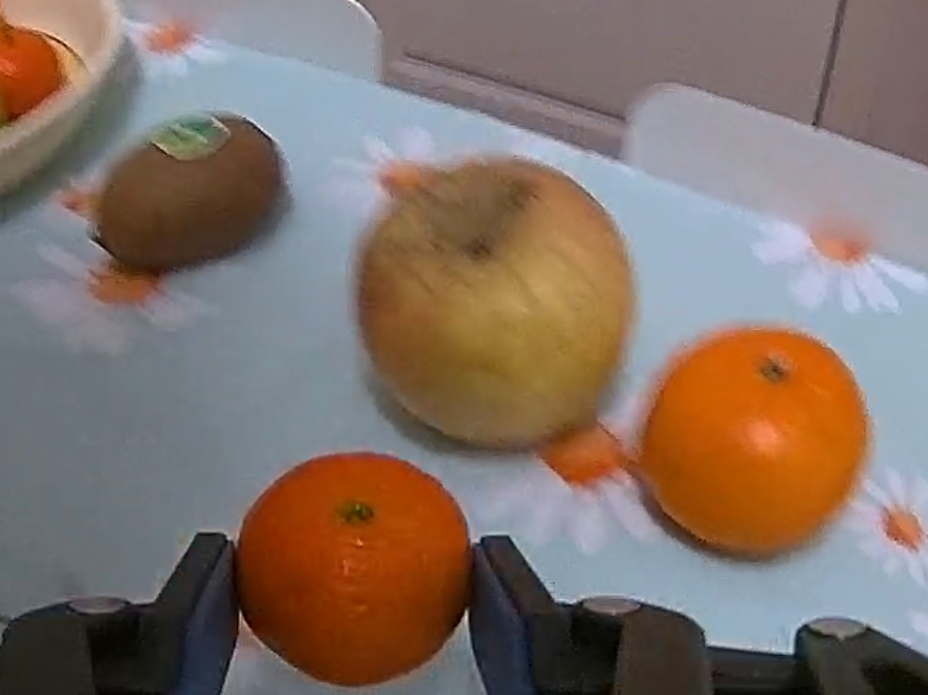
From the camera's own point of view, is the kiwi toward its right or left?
left

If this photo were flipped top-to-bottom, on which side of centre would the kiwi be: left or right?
left

